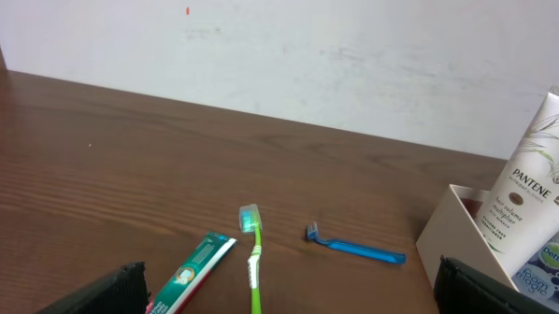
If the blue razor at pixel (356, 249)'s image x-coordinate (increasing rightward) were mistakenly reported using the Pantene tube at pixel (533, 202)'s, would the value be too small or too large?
too large
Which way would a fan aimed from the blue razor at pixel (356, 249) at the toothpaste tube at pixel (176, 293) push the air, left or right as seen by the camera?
left
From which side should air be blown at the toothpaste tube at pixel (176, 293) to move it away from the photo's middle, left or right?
right
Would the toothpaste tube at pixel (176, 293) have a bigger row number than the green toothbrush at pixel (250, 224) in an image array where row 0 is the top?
yes
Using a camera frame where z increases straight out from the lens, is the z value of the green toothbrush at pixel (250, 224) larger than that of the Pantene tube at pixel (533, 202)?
yes
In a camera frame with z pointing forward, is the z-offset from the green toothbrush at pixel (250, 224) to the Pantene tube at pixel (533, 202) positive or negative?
negative
